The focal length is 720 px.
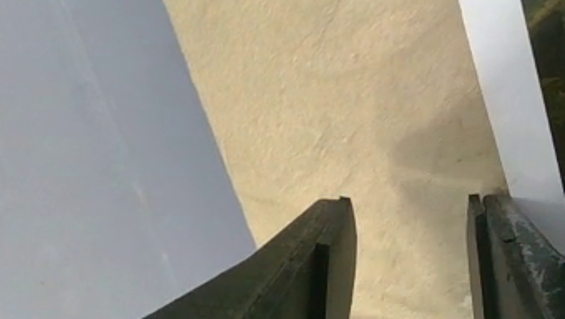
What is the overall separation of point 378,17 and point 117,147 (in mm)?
121

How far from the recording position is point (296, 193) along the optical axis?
0.638 ft

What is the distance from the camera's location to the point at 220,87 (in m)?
0.198

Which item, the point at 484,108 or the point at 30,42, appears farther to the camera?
the point at 30,42

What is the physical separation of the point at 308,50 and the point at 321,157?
0.092 feet

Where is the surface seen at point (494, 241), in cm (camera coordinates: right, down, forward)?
(3.5, 1.4, 11.7)

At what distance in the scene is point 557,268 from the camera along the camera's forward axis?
0.313 ft

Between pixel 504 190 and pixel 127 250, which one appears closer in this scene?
pixel 504 190

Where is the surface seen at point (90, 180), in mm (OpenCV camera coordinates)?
(-57, 6, 240)

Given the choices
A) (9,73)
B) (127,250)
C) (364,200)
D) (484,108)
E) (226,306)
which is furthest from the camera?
(127,250)

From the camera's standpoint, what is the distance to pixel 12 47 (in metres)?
0.223

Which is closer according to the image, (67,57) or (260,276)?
(260,276)

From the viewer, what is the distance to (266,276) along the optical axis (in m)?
0.102

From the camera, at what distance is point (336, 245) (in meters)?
0.129

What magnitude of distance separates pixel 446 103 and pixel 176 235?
132 millimetres

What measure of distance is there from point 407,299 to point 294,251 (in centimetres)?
7.8

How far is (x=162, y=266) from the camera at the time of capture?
25.7 centimetres

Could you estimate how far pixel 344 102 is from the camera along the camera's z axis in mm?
166

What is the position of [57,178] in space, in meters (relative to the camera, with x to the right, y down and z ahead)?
(-0.064, 0.005, 0.234)

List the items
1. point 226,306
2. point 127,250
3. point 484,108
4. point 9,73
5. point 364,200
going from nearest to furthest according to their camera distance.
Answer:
point 226,306
point 484,108
point 364,200
point 9,73
point 127,250

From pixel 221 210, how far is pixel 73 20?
7.3 centimetres

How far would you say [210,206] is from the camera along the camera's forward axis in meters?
0.241

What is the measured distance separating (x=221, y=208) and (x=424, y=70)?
0.109 m
